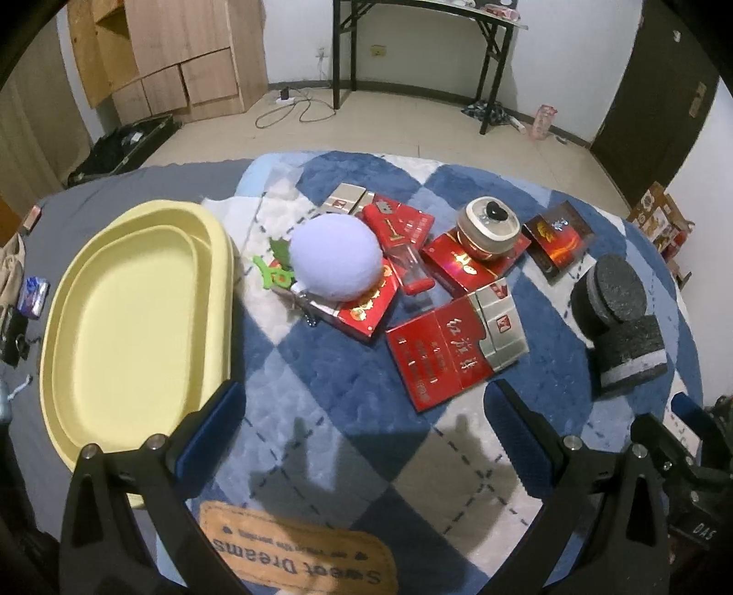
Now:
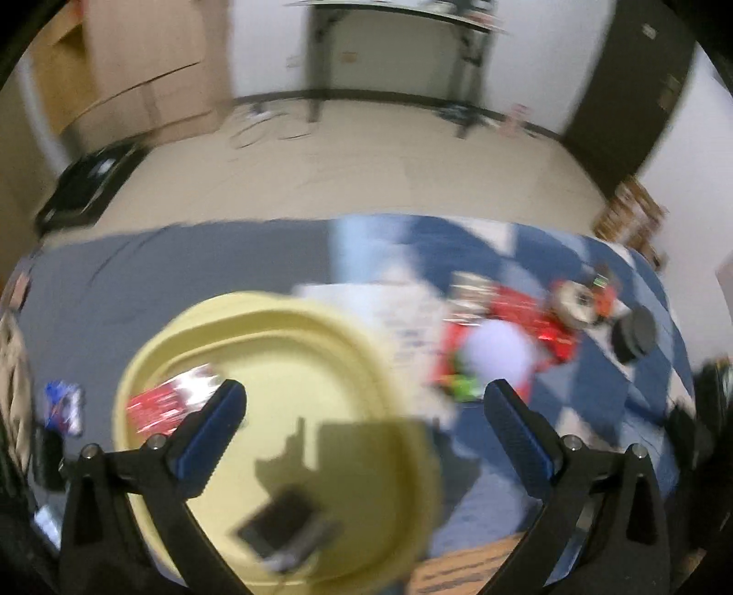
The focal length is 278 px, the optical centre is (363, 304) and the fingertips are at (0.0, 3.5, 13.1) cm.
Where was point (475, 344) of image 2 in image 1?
[303, 230]
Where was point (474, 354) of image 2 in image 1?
[299, 241]
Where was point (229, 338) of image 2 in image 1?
[138, 233]
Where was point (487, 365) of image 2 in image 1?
[309, 252]
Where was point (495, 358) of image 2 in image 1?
[323, 246]
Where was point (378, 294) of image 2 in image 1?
[260, 204]
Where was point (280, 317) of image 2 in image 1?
[170, 215]
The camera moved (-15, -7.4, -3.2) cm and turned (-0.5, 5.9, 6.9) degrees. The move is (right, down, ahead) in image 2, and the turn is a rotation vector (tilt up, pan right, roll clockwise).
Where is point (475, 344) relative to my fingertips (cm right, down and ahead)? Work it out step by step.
Match in image 1: (303, 230)
Lens distortion: small
Without the rotation = (303, 230) rotated by (0.5, -5.9, -6.9) degrees = (263, 235)
Shift in x = 263 - 475 = -212 px
Pixels from centre = 263 - 363 = -100 px
Depth = (focal length * move right - pixels from centre * move ahead) / shift = (278 * (-15) - (-100) * (-3.2)) / (-212) = (-4170 - 320) / (-212) = -4490 / (-212) = 21.2 cm
Right of the camera ≈ 9.1 cm
Down from the camera ≈ 3.3 cm
From the fingertips = (right, down, depth) - fingertips = (9.1, 3.3, 21.2) - (0.0, 3.5, 13.1) = (9.1, -0.2, 8.1) cm
If I closed now, would that point be between the fingertips? no
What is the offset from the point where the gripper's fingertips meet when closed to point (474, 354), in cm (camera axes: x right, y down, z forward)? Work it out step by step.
Match in image 1: (299, 241)
Lens distortion: small
Without the rotation = (299, 241) rotated by (0.5, -5.9, -6.9) degrees = (260, 247)
Shift in x = 260 - 474 = -214 px
Pixels from centre = 260 - 363 = -103 px
Depth = (focal length * move right - pixels from centre * move ahead) / shift = (278 * (-15) - (-103) * (-3.2)) / (-214) = (-4170 - 329.6) / (-214) = -4499.6 / (-214) = 21.0 cm
Right of the camera ≈ 9.0 cm
Down from the camera ≈ 4.1 cm
From the fingertips = (right, down, depth) - fingertips = (9.0, 4.1, 21.0) - (0.0, 3.5, 13.1) = (9.0, 0.6, 7.9) cm
If I closed now, would that point be between the fingertips? no
